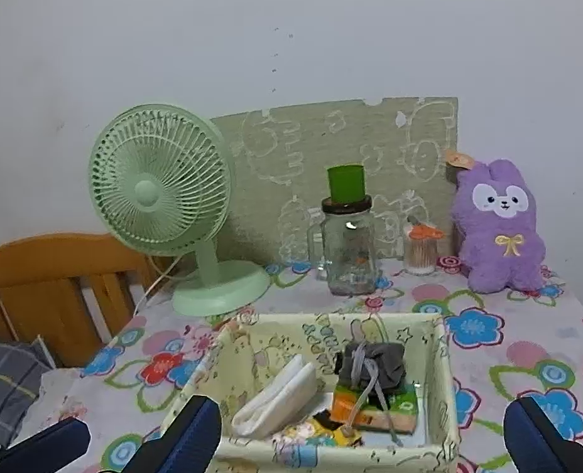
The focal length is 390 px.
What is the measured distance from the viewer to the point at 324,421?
299 millimetres

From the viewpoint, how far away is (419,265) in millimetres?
595

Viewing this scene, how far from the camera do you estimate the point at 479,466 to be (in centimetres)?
24.6

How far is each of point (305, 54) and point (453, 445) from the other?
1.968 ft

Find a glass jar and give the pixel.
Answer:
(348, 248)

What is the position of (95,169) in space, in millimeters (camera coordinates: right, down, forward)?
(-279, -101, 493)

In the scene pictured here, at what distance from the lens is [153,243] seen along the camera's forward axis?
517 mm

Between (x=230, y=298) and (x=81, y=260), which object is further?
(x=81, y=260)

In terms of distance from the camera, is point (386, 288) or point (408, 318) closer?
point (408, 318)

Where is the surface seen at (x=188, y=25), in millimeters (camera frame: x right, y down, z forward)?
(-201, -387, 616)

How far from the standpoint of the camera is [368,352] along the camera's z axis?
0.30 m

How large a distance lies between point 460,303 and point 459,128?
29.3 cm

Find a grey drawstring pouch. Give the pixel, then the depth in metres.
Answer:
[371,365], 0.289 metres

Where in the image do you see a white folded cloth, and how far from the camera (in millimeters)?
(276, 399), 283 millimeters

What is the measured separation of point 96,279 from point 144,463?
0.84 m

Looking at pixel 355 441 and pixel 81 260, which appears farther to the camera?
pixel 81 260

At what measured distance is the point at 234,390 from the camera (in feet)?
1.06

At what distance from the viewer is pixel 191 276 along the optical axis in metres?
0.67

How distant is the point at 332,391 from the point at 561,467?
0.31 meters

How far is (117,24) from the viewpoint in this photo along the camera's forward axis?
634 millimetres
